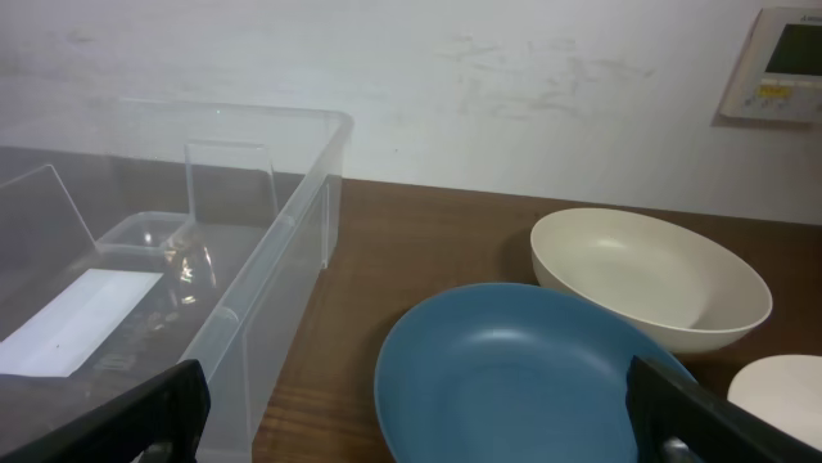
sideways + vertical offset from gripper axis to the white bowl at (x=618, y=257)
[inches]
right by 9.3 inches, then down by 6.0 inches
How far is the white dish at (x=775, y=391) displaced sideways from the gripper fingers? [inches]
right by 9.9 inches
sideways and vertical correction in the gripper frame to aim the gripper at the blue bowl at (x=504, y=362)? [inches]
right by 2.9 inches, then down by 6.2 inches
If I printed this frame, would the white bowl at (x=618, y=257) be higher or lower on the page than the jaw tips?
higher
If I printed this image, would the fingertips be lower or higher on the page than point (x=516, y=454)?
higher
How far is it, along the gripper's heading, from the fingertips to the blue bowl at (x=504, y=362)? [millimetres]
183 millimetres
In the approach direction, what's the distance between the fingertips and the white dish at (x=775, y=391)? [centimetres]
14.3 centimetres
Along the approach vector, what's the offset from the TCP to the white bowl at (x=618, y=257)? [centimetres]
34.4 centimetres
